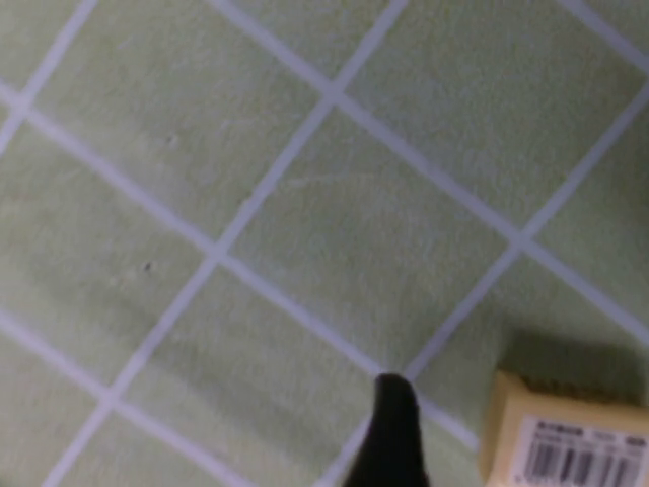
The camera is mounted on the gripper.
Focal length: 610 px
Depth-wise, how much farther is the surface at (87,231) than the surface at (419,469)?
1. 7.3 cm
2. 5.0 cm
3. 10.5 cm
2
Camera distance of the surface at (237,183)?
1. 25.9 cm
2. 3.4 cm
3. 6.7 cm
4. 13.2 cm
4
Give me the range from the camera to the surface at (558,462).
1. 13.0 cm
2. 24.8 cm
1
Can you tell how far the surface at (528,358) is from the camera?
1. 58.9 cm
2. 28.4 cm
3. 13.7 cm
3
is the camera less than 6.8 cm away from the surface at (352,48)
1. Yes
2. No
2
